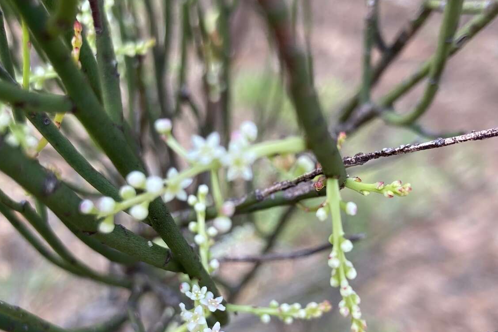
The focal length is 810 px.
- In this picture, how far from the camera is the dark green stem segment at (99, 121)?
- around 139 mm
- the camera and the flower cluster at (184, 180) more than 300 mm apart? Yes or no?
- no
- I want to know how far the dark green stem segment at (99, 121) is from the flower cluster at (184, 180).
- around 24 mm
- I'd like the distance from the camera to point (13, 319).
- around 180 mm
